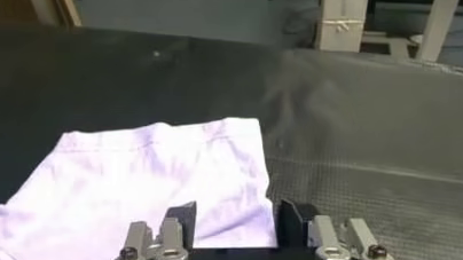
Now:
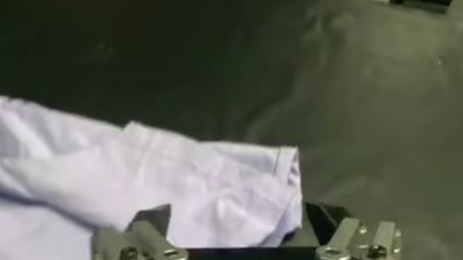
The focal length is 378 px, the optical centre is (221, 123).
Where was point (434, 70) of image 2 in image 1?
out of view
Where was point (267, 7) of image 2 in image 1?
[205, 85]
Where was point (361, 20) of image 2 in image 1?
[353, 92]
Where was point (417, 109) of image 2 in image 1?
out of view
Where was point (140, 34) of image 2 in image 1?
out of view
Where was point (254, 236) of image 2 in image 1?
out of view
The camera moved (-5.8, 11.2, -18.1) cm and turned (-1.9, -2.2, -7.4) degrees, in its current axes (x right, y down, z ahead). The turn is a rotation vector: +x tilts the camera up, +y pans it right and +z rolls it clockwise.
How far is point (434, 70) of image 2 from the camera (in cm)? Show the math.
In image 1: out of view, so can't triangulate
Estimated depth ≈ 40.6 cm
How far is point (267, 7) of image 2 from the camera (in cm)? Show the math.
In image 1: (205, 85)
Lens distortion: small
Corrected for the turn = (205, 85) rotated by (1.9, 2.2, 7.4) degrees = (225, 72)
Shift in y = 72 − 7 = 65 px
Pixels from centre = 72 − 123 = -51 px
Depth = (focal length × move down − pixels from centre × move ahead) / shift = (378 × 11.2 − (-51) × (-18.1)) / 65 = (4233.6 − 923.1) / 65 = 3310.5 / 65 = 50.9 cm
